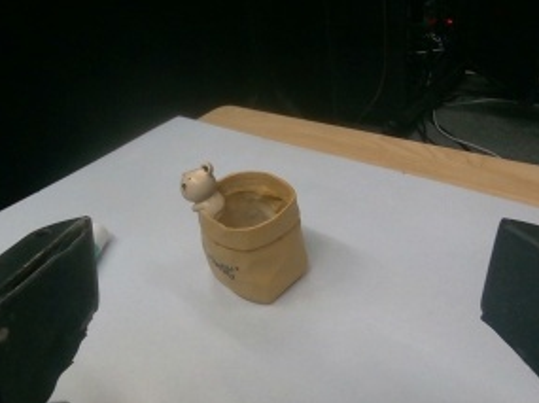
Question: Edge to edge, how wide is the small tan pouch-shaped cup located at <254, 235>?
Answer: To fit around the small tan pouch-shaped cup located at <254, 235>, the fingers should spread 3.0 in.

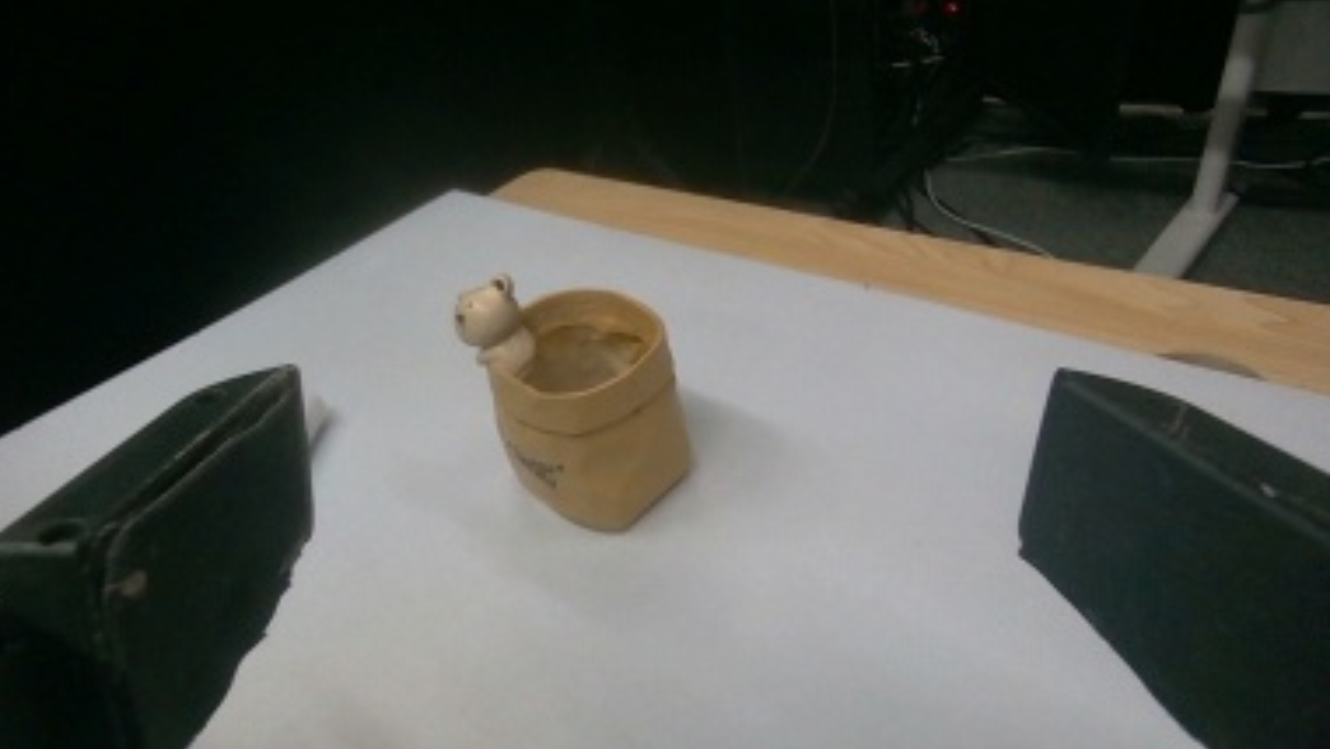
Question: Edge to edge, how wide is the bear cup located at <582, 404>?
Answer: To fit around the bear cup located at <582, 404>, the fingers should spread 3.0 in.

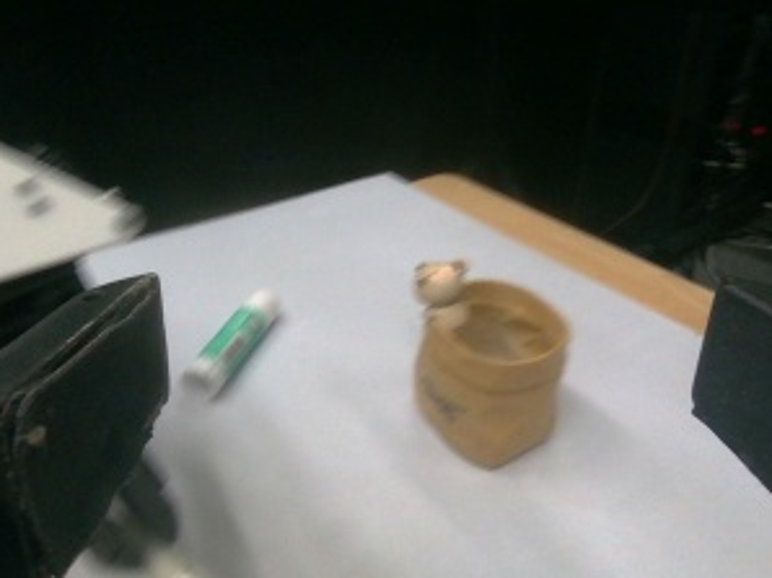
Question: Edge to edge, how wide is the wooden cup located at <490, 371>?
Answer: To fit around the wooden cup located at <490, 371>, the fingers should spread 3.2 in.

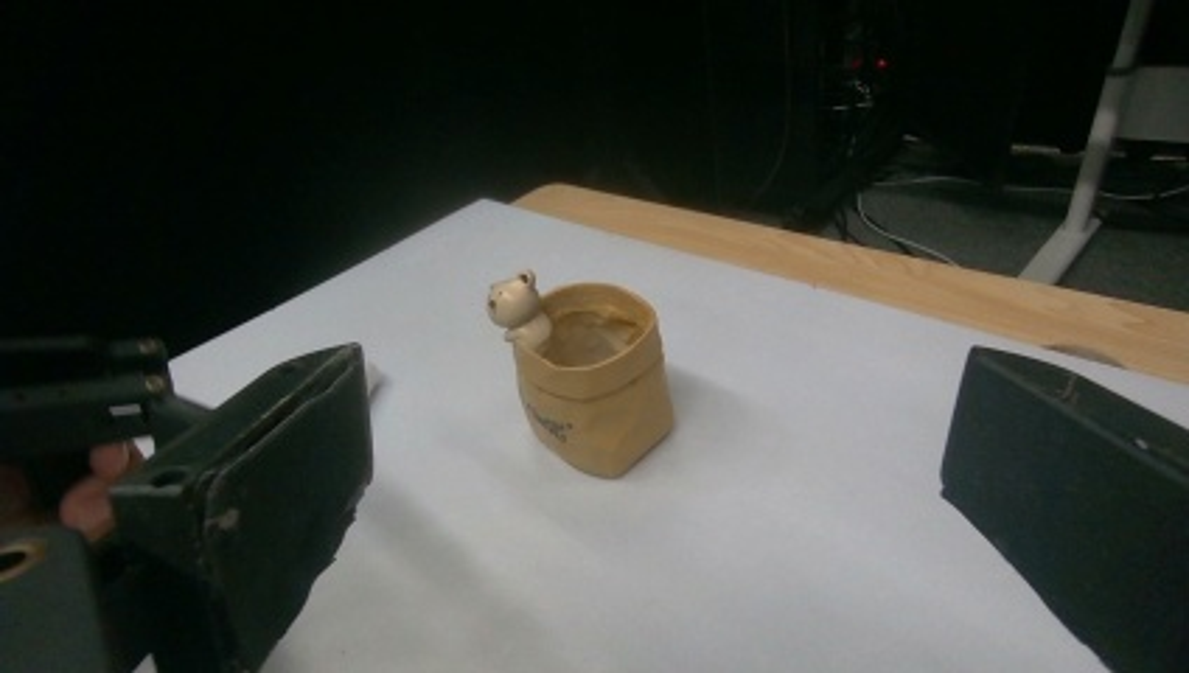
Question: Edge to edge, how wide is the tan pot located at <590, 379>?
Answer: To fit around the tan pot located at <590, 379>, the fingers should spread 3.0 in.

